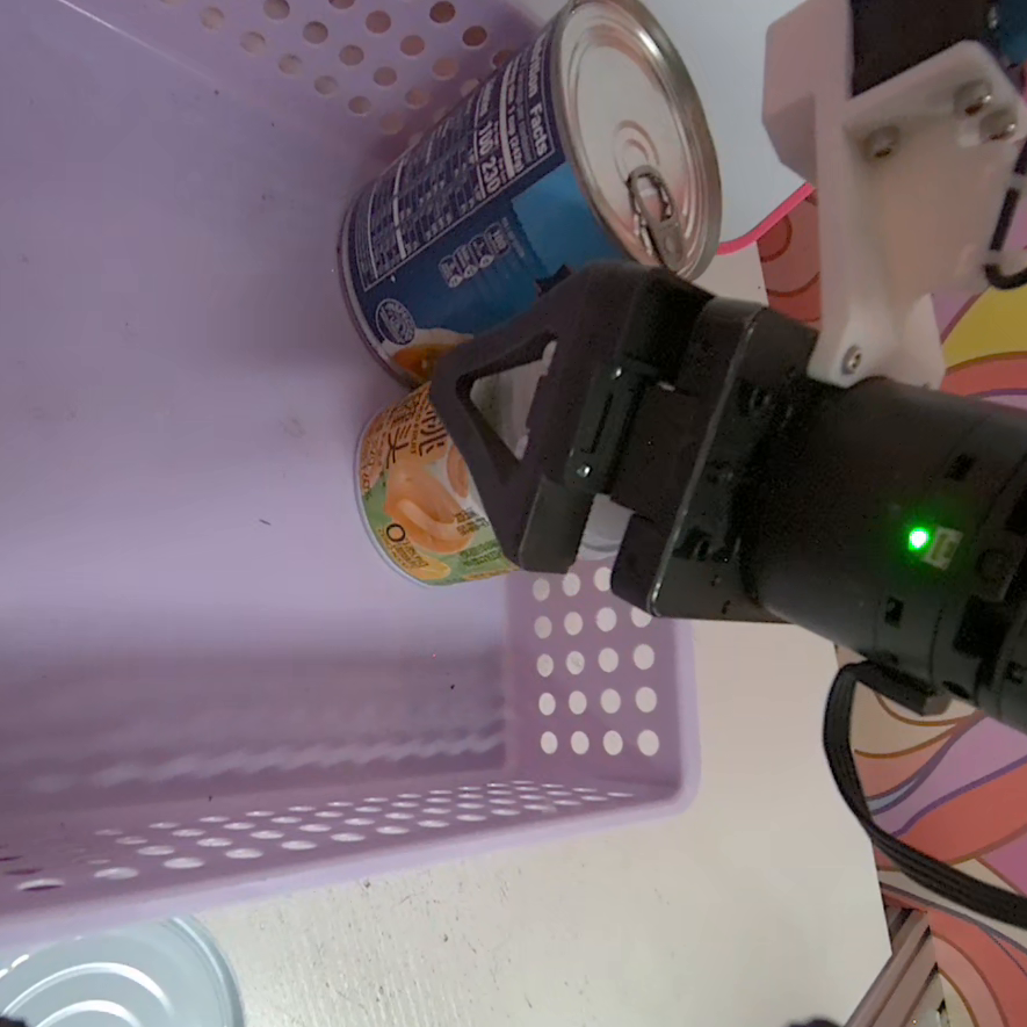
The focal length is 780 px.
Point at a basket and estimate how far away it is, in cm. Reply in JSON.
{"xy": [610, 801], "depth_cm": 26.1}
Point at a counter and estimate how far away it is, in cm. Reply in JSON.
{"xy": [490, 1022], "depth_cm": 31.3}
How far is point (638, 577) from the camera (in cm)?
18.1
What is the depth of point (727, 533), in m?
0.181
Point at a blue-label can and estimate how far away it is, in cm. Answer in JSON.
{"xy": [490, 216], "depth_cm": 24.8}
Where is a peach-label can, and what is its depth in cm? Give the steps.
Position in the image: (413, 506)
Endpoints: (378, 414), (458, 583)
Size in pixels = sqrt((458 - 378)**2 + (583 - 414)**2) = 187 px
Physical size ~ 6.5 cm
Distance = focal length * physical size / size in pixels = 780 * 6.5 / 187 = 27.1 cm
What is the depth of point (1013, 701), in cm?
15.0
